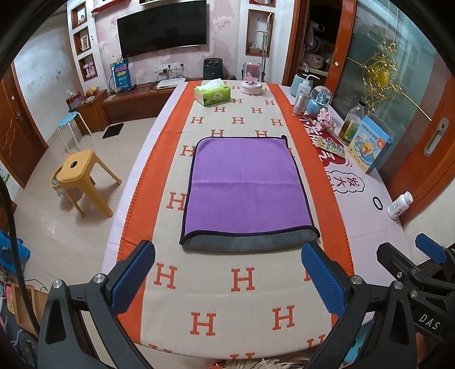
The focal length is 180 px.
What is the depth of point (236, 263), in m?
0.321
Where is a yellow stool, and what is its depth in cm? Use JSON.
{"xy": [78, 176], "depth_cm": 82.9}
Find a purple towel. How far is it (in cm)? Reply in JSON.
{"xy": [244, 187], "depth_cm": 42.3}
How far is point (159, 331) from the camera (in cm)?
23.0
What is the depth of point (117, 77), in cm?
161.1
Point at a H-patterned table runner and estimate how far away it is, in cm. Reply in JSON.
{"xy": [236, 284], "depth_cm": 29.6}
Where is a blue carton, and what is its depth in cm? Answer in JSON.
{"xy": [370, 148], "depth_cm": 43.7}
